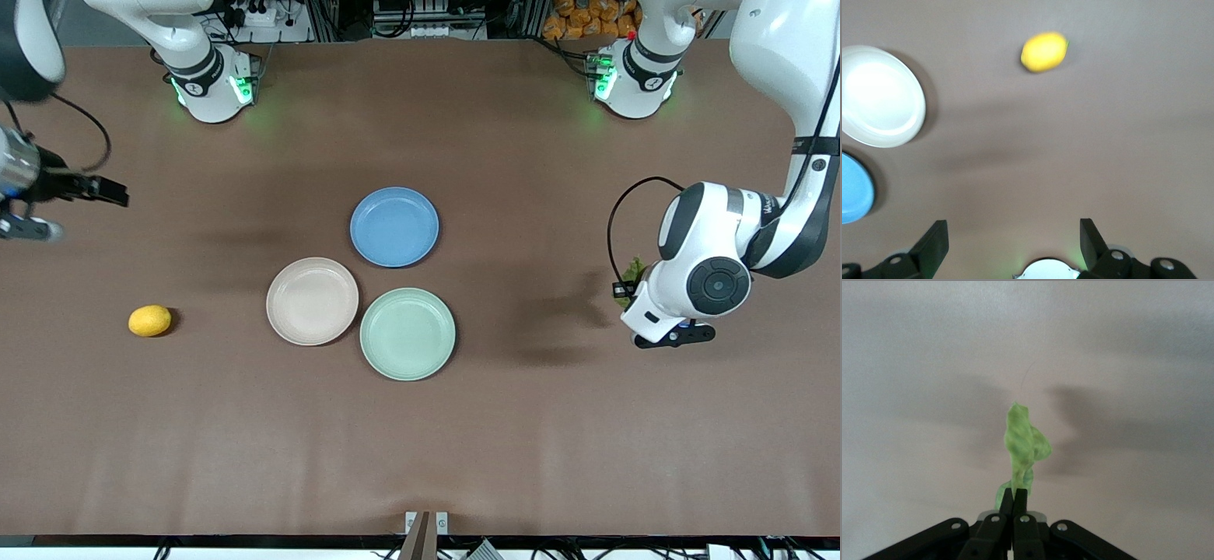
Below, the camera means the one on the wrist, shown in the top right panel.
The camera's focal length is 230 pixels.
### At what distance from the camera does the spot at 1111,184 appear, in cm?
The depth is 53.9 cm.

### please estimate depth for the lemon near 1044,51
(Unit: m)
0.390 m.

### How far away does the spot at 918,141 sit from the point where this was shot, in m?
It's about 0.499 m away.

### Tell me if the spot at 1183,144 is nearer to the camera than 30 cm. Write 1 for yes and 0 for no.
0

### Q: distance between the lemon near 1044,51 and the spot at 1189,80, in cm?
It's about 31.8 cm.

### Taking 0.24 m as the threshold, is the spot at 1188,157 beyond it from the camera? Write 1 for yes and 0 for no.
1

